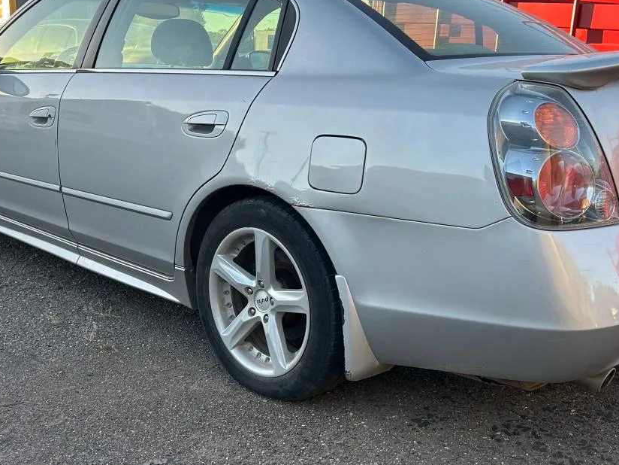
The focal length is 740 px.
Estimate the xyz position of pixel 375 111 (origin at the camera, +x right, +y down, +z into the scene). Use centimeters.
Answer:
(20, -36, 218)

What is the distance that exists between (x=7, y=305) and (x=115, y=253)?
2.44 feet

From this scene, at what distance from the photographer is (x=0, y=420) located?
98.9 inches

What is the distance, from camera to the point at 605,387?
2727mm

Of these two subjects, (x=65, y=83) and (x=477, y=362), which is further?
(x=65, y=83)

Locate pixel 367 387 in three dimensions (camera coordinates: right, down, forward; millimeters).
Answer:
(217, 574, 2743)

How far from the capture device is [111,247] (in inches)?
125

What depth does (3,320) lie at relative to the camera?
3357 millimetres

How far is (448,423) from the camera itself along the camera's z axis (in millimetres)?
2487

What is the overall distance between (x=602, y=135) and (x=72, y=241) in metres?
2.38

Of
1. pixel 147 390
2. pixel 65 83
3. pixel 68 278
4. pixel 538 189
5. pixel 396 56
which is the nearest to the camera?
pixel 538 189

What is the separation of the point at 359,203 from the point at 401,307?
13.0 inches

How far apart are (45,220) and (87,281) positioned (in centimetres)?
49

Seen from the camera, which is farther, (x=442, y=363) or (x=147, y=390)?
(x=147, y=390)

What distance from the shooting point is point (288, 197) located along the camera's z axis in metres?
2.36

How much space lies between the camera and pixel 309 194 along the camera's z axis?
7.56 ft

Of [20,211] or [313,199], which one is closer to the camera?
[313,199]

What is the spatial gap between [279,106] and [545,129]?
0.89 meters

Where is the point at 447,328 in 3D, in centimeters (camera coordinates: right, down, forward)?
(40, 27, 211)

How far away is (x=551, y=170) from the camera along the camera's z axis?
6.31 feet

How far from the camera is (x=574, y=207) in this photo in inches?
76.0

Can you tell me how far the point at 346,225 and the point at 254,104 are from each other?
23.0 inches

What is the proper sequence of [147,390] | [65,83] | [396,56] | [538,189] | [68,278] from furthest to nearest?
[68,278] > [65,83] > [147,390] > [396,56] > [538,189]
